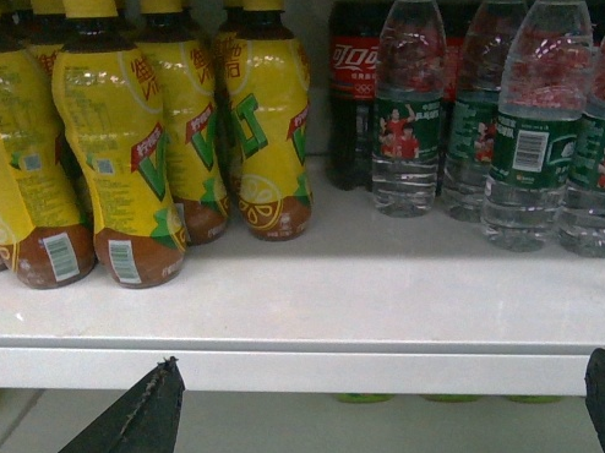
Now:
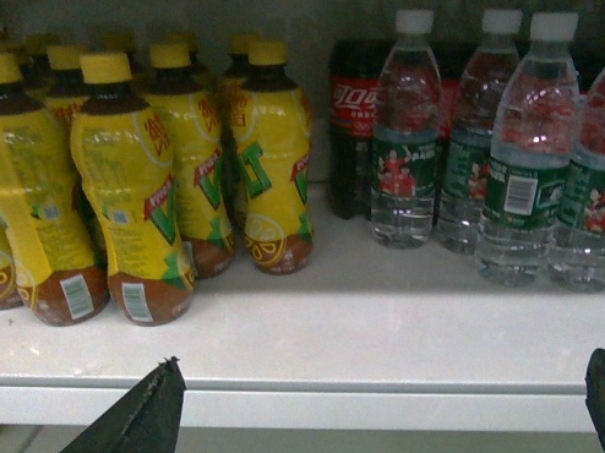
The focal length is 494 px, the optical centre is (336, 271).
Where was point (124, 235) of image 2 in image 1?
[110, 187]
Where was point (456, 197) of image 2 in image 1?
[461, 160]
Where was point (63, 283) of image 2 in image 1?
[45, 241]
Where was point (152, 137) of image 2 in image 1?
[139, 79]
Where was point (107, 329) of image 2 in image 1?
[93, 292]
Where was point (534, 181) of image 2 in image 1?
[545, 135]
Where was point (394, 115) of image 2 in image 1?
[397, 72]
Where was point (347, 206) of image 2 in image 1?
[346, 176]
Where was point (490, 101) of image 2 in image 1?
[497, 55]
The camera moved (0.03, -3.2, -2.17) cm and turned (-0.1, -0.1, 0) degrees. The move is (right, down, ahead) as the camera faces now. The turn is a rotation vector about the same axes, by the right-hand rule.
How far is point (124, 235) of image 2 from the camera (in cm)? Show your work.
In image 1: (110, 187)
Lens distortion: small
Corrected for the turn = (110, 187) rotated by (0.1, 0.1, 0) degrees = (111, 186)
Shift in y = 186 − 235 = -49 px
Pixels from centre = 186 − 271 = -85 px
Depth = (focal length × move down − pixels from centre × move ahead) / shift = (494 × (-3.2) − (-85) × (-2.17)) / (-49) = (-1580.8 − 184.45) / (-49) = -1765.25 / (-49) = 36.0 cm
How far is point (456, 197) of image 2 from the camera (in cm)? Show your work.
In image 1: (461, 160)
Lens distortion: small
Corrected for the turn = (461, 160) rotated by (0.1, 0.1, 0) degrees = (462, 159)
Shift in y = 159 − 197 = -38 px
Pixels from centre = 159 − 271 = -112 px
Depth = (focal length × move down − pixels from centre × move ahead) / shift = (494 × (-3.2) − (-112) × (-2.17)) / (-38) = (-1580.8 − 243.04) / (-38) = -1823.84 / (-38) = 48.0 cm
